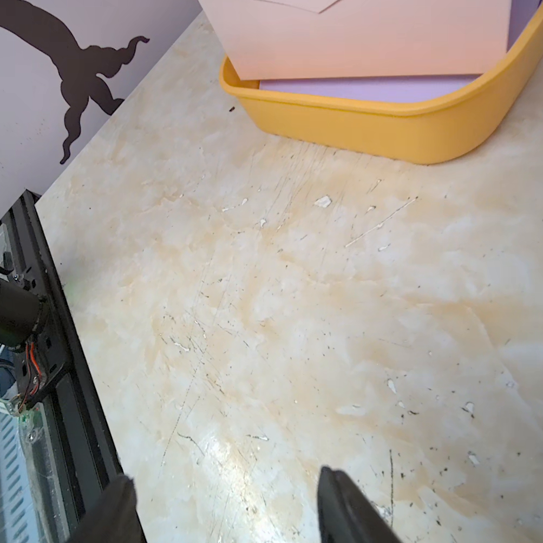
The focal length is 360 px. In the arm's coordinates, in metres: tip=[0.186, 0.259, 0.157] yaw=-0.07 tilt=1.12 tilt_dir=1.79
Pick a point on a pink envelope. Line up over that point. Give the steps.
Pink envelope: at (300, 25)
Spot straight below the gripper: (361, 517)
Error right in the image ≈ 0.032 m (measured parallel to the ground, though from here the point appears left of the landing spot)
Error up in the image ≈ 0.299 m
Image right, in the arm's axes = (cos(yaw), sin(yaw)) = (cos(-0.07), sin(-0.07)) = (0.998, -0.070)
Image up, in the arm's axes = (-sin(yaw), cos(yaw)) = (0.070, 0.998)
Move = error right × image right + error up × image up = 0.032 × (0.998, -0.070) + 0.299 × (0.070, 0.998) = (0.053, 0.296) m
Goal = tip + move = (0.186, 0.259) + (0.053, 0.296) = (0.239, 0.555) m
Distance to move = √(0.053² + 0.296²) = 0.301 m
Lined up to begin with (within 0.02 m)? 0.301 ≥ 0.02, so no
